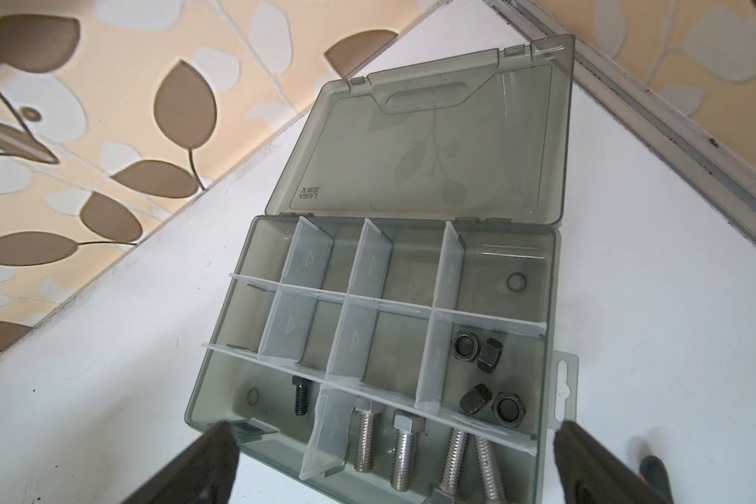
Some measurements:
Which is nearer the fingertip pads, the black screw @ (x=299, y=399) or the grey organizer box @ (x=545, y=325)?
the grey organizer box
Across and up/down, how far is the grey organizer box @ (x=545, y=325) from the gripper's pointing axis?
right: 3.6 inches, down: 1.3 inches
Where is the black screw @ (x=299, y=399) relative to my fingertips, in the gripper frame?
left: 3.3 inches, down: 6.1 inches, forward: 5.8 inches
